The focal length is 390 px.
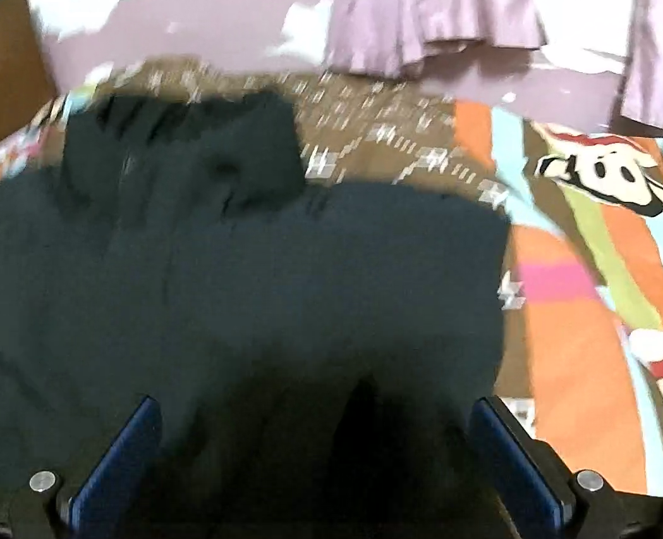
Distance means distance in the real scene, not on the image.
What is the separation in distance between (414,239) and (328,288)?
0.062m

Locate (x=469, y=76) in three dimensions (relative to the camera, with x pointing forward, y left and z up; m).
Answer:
(0.821, -0.338, 0.471)

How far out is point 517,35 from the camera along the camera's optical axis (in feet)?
2.209

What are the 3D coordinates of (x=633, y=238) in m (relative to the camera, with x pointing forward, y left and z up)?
(0.453, -0.456, 0.053)

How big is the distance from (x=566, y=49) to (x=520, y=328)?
2.922 ft

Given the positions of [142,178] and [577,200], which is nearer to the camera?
[142,178]

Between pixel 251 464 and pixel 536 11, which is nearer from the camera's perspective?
pixel 251 464

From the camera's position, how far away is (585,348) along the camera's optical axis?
19.5 centimetres

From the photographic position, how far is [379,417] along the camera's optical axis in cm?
14.2

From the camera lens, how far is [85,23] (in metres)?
0.857

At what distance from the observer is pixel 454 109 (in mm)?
657

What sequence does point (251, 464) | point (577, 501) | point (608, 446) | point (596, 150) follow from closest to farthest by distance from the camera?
point (577, 501) < point (251, 464) < point (608, 446) < point (596, 150)

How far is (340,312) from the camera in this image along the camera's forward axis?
18.2 centimetres

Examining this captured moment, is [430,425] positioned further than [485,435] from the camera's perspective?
Yes

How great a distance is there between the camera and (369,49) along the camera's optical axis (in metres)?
0.783

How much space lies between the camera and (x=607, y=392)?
17.1cm

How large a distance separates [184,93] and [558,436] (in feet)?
2.454

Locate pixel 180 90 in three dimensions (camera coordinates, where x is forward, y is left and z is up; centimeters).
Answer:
(64.4, 28.3, 34.6)

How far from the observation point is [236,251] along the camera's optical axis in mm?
239

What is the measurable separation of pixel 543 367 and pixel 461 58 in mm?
849

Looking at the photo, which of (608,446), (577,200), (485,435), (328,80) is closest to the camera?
(485,435)

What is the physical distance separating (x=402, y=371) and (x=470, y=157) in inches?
10.80

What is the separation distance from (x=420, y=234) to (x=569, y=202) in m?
0.423
